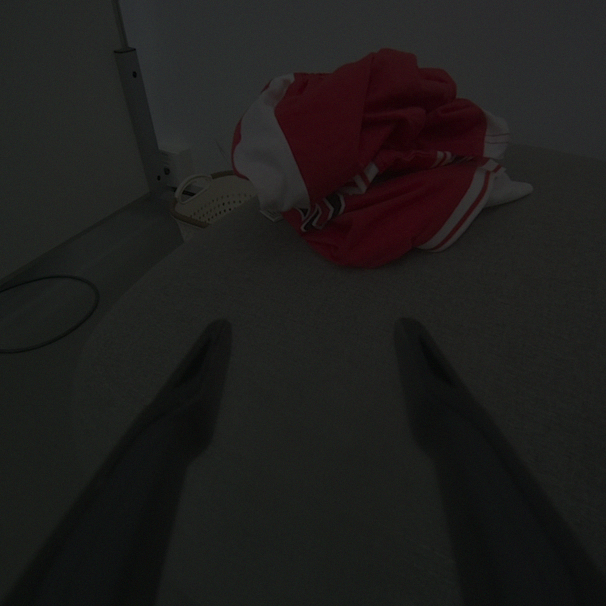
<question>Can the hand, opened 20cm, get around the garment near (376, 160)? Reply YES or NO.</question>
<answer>YES</answer>
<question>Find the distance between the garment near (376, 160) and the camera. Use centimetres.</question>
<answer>~25.3cm</answer>
